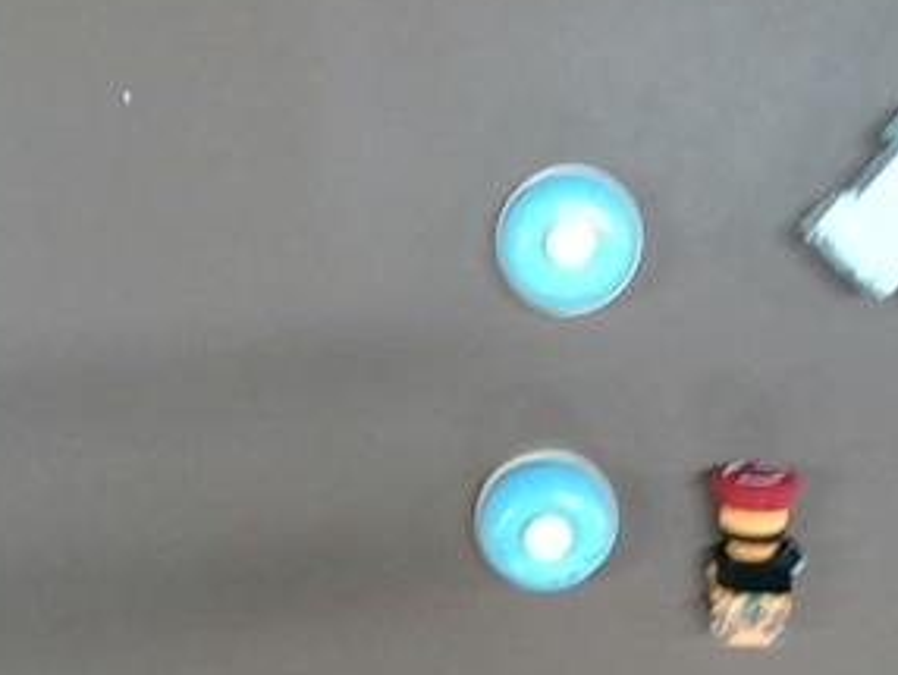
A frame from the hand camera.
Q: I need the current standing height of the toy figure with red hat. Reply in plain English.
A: It's 1.2 inches tall.
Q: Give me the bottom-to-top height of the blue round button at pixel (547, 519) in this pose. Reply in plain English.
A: I'd say 1.5 inches.
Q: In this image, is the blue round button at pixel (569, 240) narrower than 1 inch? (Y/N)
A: N
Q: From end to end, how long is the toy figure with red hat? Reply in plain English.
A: Maybe 3.2 inches.
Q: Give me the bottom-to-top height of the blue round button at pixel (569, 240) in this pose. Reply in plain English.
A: It's 1.2 inches tall.
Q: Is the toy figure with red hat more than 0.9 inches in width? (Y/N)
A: Y
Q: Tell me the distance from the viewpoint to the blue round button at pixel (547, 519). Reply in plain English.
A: Its depth is about 20.6 inches.
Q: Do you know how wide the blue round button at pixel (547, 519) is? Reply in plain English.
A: Approximately 2.4 inches.
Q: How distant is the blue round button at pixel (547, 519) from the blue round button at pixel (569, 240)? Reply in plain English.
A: They're about 4.7 inches apart.
